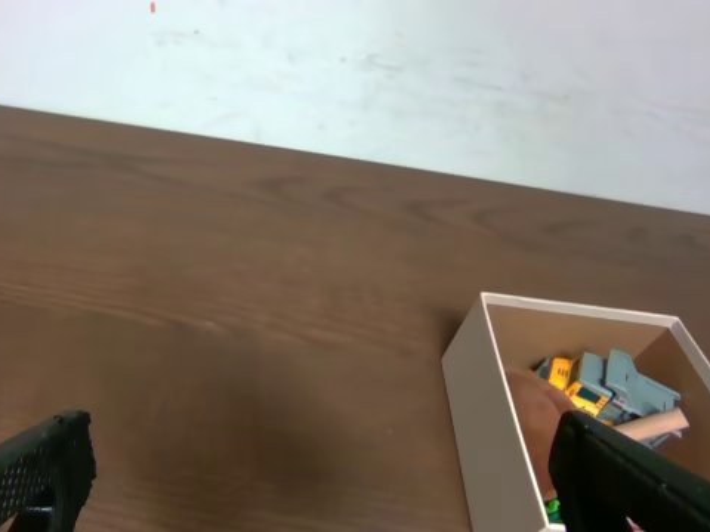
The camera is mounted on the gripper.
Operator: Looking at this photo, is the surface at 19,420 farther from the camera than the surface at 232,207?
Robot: no
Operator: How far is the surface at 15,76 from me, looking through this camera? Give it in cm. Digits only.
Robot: 61.4
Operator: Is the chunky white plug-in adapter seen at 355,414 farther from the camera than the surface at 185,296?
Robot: not visible
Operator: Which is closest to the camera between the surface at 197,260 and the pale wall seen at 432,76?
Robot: surface at 197,260
